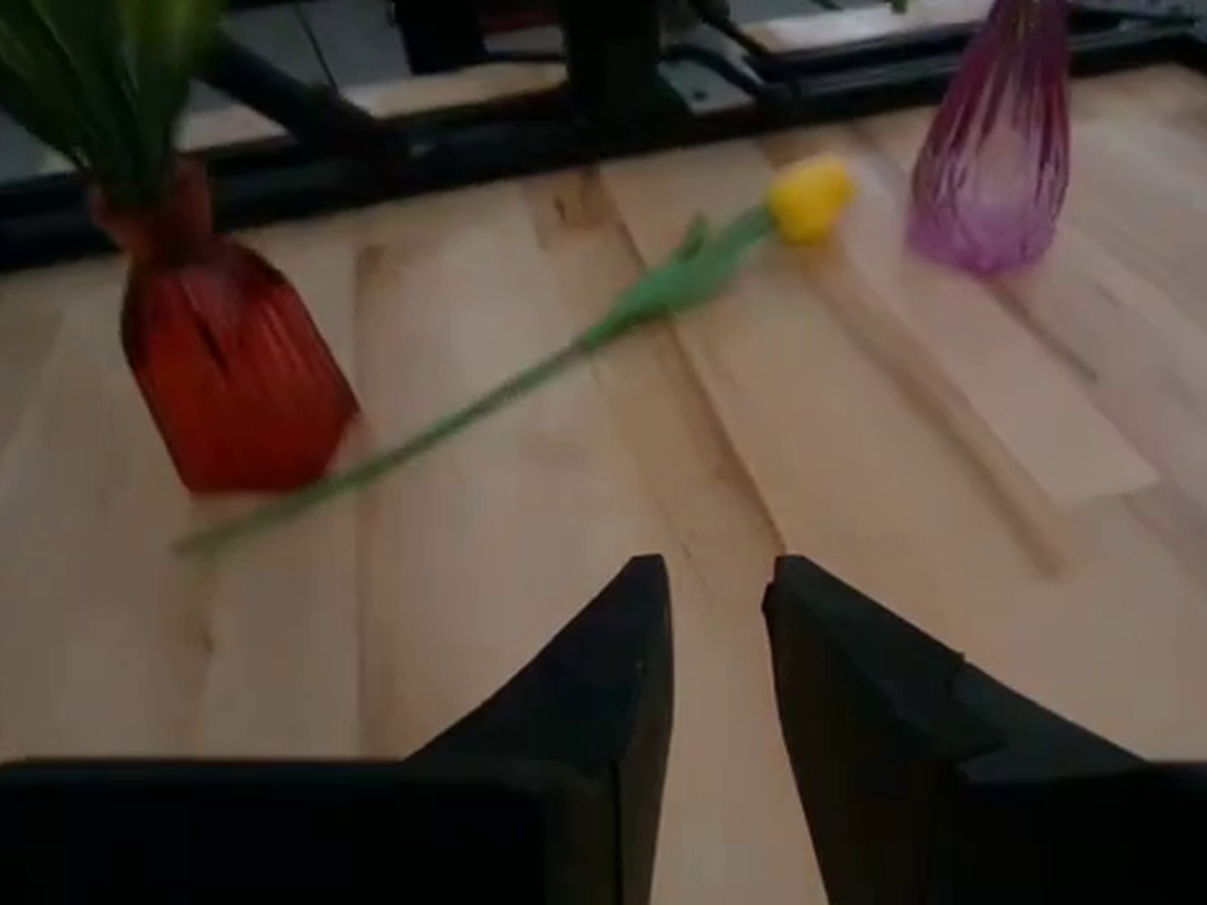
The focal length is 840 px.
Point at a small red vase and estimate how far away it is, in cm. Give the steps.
Pixel: (239, 378)
Opposite edges: (161, 203), (290, 488)
Size in the image = sqrt((290 - 161)^2 + (488 - 203)^2) = 313 px
Real size ≈ 10.3 cm
Distance = focal length * real size / size in the image = 840 * 10.3 / 313 = 27.6 cm
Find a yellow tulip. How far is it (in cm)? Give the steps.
Pixel: (813, 188)
Opposite edges: (774, 218), (852, 179)
Size in the image = sqrt((852 - 774)^2 + (218 - 179)^2) = 87 px
Real size ≈ 4.3 cm
Distance = focal length * real size / size in the image = 840 * 4.3 / 87 = 41.5 cm
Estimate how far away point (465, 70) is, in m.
0.572
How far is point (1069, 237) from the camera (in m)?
0.393
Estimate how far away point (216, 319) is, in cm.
26.9
